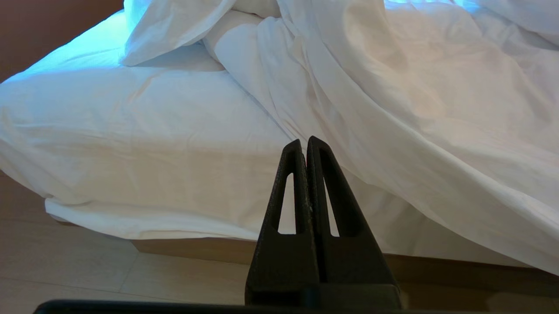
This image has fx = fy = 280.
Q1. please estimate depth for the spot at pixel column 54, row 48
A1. 59.3 inches

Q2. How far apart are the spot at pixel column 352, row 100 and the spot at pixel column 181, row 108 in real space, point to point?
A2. 12.9 inches

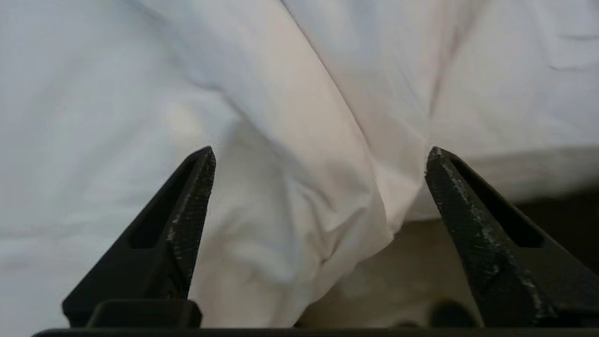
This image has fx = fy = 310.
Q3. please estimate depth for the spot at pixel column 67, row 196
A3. 9.6 inches

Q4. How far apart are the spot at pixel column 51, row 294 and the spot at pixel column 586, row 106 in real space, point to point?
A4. 19.5 inches

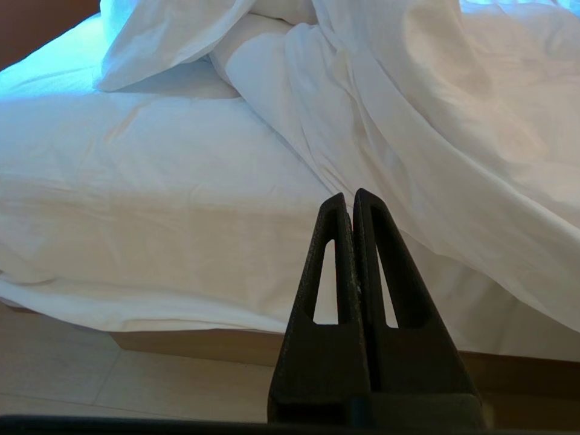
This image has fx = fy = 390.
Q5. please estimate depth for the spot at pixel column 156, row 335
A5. 33.7 inches

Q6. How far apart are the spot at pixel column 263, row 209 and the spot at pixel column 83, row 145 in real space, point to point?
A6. 10.6 inches

